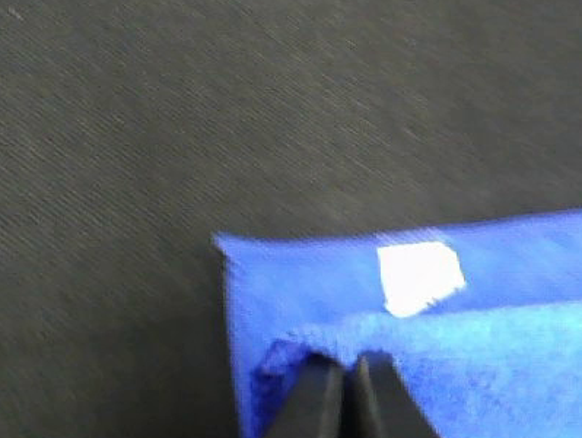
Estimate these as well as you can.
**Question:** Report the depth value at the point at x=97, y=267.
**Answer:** About 8.3 in

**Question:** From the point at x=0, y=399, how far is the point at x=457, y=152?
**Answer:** About 6.1 in

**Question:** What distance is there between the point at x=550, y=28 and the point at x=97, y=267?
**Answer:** About 7.4 in

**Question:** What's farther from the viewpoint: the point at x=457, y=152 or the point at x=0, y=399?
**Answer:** The point at x=457, y=152

